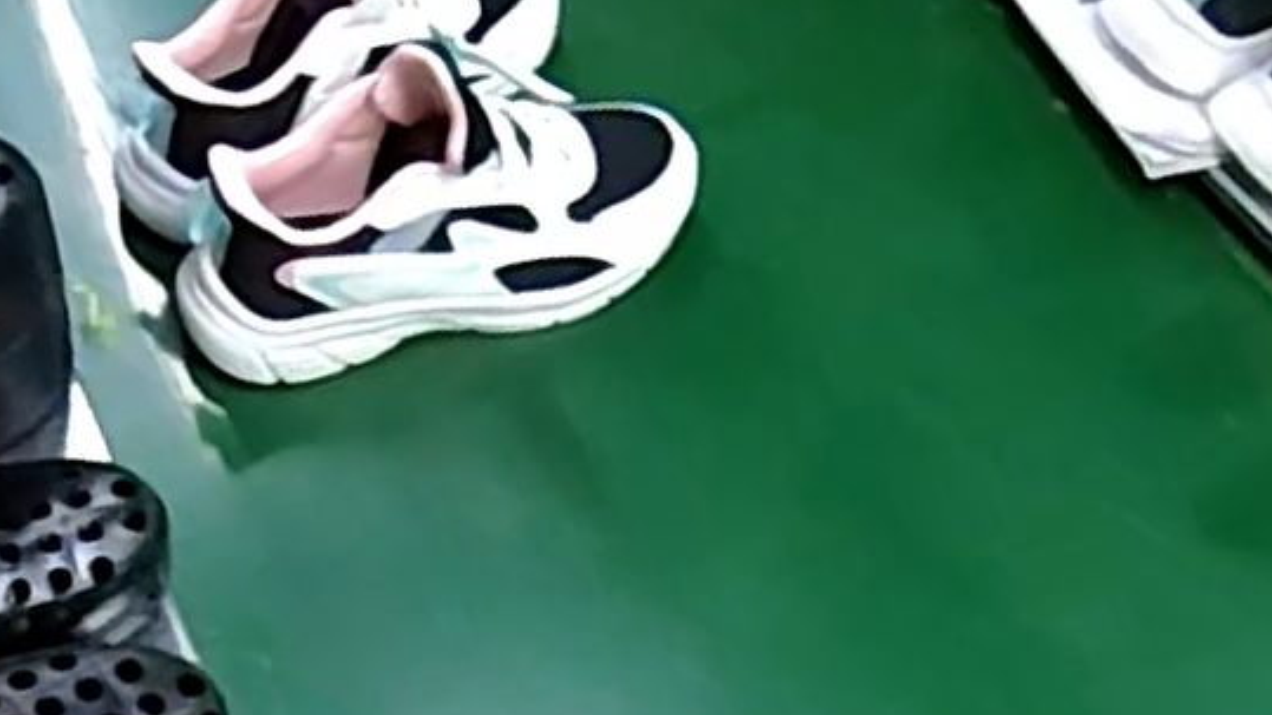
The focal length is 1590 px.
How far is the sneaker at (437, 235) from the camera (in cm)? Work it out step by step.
Edge pixels: (175, 274), (699, 153)
Physical size across the line of sight ≈ 24.8 cm
Size in the image = √((699 − 175)² + (274 − 153)²) = 538 px
Depth = focal length × physical size ÷ size in the image = 1590 × 24.8 ÷ 538 = 73.3 cm
